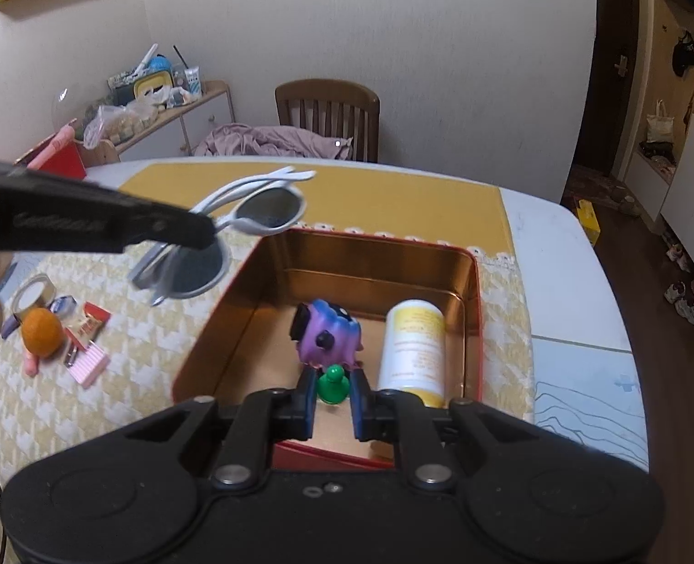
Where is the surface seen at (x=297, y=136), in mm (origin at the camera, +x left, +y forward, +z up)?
(151, 979, 452)

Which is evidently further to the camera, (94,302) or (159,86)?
(159,86)

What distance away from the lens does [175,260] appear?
5.91 inches

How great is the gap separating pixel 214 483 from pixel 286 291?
0.892ft

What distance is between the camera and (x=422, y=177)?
482 mm

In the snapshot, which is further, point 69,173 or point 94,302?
point 69,173

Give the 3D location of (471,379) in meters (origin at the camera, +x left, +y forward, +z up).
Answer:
(-0.080, 0.203, -0.062)

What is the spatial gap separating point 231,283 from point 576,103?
1202mm

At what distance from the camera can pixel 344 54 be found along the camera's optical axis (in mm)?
951

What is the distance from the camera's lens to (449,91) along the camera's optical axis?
0.955 metres

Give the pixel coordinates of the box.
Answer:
(269, 255)

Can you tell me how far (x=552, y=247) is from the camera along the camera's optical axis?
36.9 cm

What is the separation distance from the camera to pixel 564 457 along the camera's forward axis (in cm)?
5.4

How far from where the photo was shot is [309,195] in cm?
45.2

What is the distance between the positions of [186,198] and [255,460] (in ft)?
1.667

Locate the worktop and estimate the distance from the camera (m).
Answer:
(557, 241), 0.379 m

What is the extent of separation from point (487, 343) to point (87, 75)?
131.9cm

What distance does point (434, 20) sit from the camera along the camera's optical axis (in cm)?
80.1

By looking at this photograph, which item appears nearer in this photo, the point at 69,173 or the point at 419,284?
the point at 419,284
